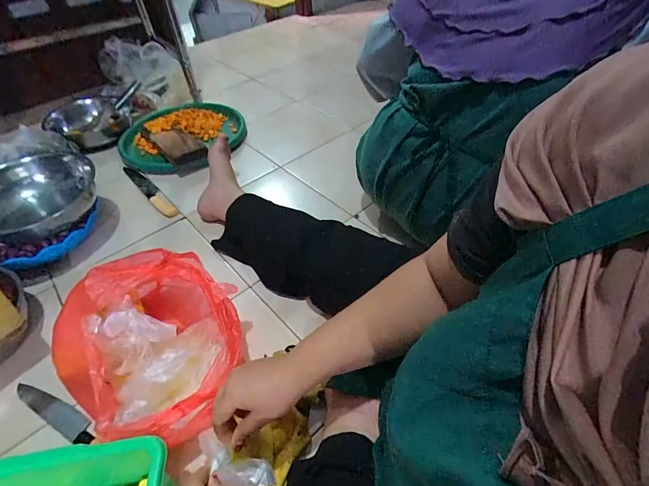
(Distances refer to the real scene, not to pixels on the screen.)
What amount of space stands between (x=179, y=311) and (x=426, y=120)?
573 millimetres

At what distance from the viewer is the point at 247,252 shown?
0.76m

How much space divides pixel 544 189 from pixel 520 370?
0.358ft

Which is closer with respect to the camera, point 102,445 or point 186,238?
point 102,445

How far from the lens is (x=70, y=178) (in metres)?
0.84

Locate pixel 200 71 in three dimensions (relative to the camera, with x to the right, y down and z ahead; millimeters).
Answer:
(-448, -627, 1277)

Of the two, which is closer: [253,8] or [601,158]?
[601,158]

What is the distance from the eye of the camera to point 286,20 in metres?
1.94

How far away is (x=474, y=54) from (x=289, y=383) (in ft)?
1.73

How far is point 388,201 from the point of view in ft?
2.37

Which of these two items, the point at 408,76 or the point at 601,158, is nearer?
the point at 601,158

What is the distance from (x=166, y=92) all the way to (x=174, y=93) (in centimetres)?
2.7

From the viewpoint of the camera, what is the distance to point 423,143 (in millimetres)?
607

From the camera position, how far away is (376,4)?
78.57 inches

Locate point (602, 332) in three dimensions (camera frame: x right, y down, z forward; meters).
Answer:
(0.140, 0.045, 0.174)

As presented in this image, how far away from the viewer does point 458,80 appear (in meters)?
0.53

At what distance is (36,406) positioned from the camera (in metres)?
0.59

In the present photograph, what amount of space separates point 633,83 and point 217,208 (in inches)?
31.56

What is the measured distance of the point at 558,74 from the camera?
0.47 metres

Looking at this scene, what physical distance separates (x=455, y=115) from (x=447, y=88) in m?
0.04

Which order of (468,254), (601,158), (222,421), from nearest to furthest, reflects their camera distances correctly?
(601,158) < (468,254) < (222,421)

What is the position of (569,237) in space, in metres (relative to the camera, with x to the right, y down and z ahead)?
(0.136, -0.003, 0.190)

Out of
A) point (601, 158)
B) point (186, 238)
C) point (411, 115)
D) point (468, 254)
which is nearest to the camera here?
point (601, 158)
